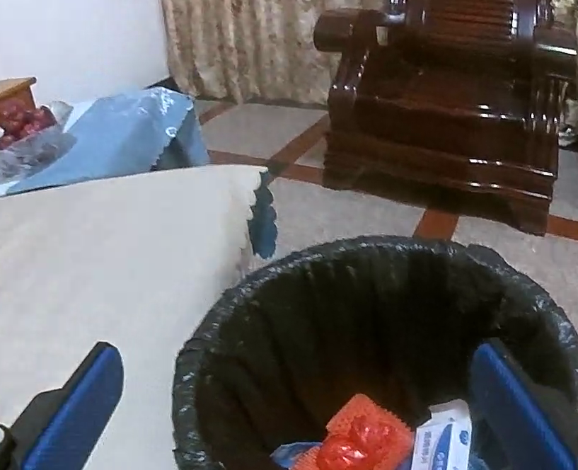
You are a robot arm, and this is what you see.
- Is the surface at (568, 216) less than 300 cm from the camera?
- Yes
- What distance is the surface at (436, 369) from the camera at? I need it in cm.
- 45.2 cm
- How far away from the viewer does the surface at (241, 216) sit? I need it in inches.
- 24.5 in
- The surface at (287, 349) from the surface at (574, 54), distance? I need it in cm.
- 107.4 cm
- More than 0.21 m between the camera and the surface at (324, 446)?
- Yes
